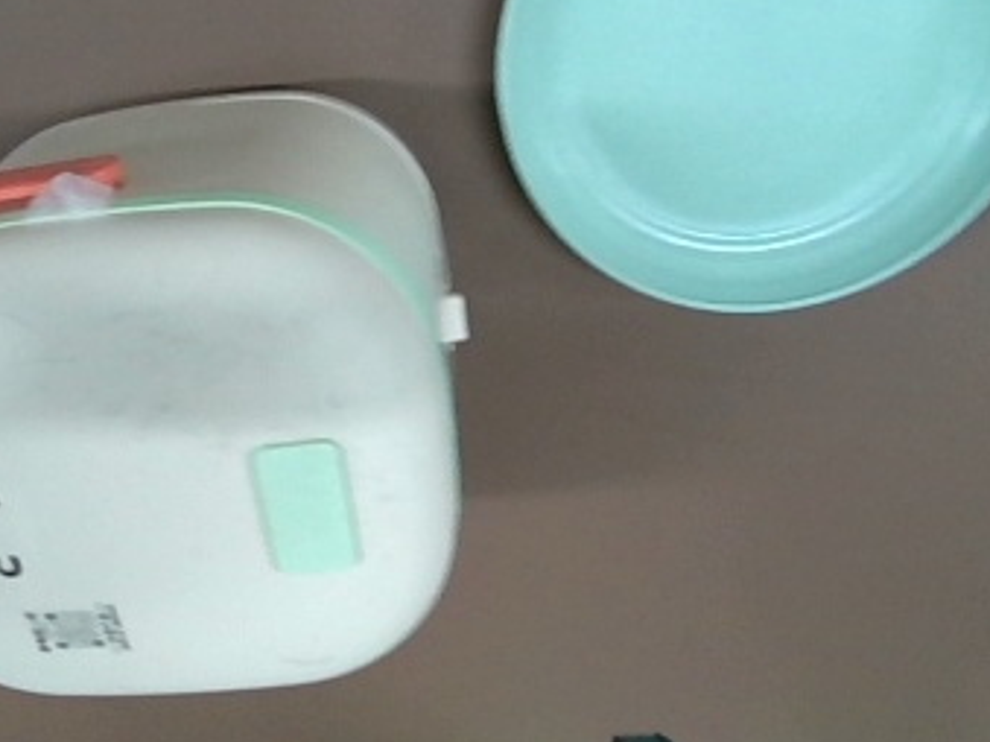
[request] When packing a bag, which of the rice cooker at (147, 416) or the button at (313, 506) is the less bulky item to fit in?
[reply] The button.
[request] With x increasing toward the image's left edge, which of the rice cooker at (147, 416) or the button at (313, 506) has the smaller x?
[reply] The button.
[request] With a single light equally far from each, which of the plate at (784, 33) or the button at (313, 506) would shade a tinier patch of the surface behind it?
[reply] The button.
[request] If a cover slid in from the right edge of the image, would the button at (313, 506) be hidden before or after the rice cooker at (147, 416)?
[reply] Before.
